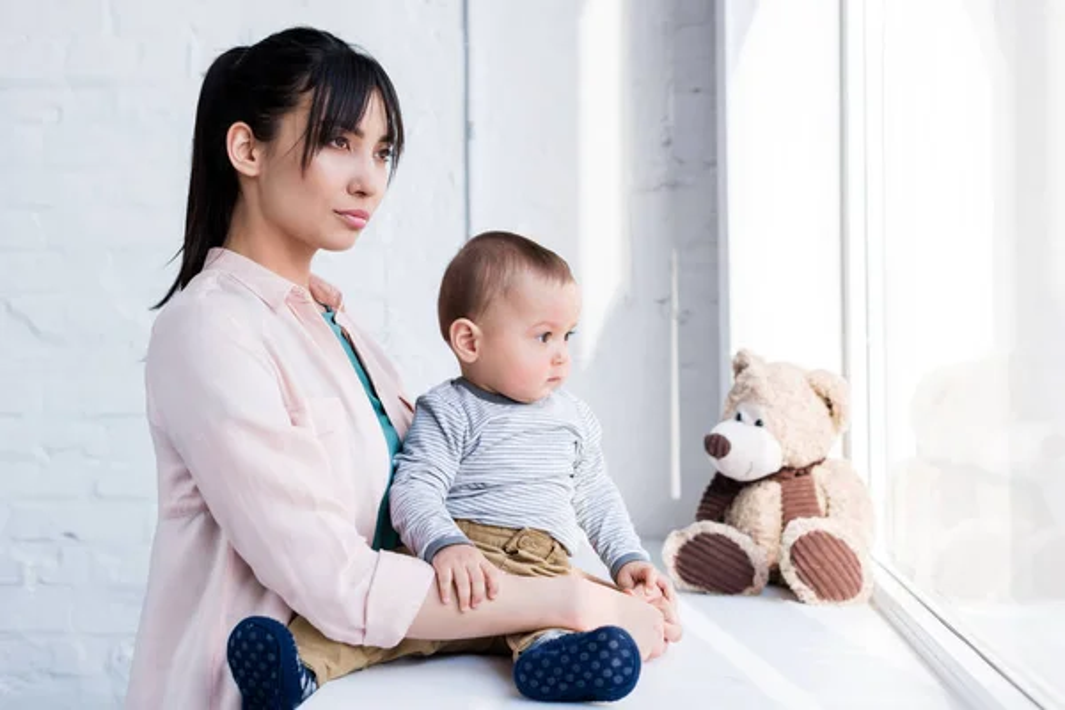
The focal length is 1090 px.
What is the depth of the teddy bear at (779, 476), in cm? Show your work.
Edge pixels: (744, 350), (744, 595)
True span ≈ 31.9 cm
Span in the image = 595 - 350 = 245 px
Distance from the camera = focal length * true span / span in the image = 1090 * 31.9 / 245 = 141.9 cm
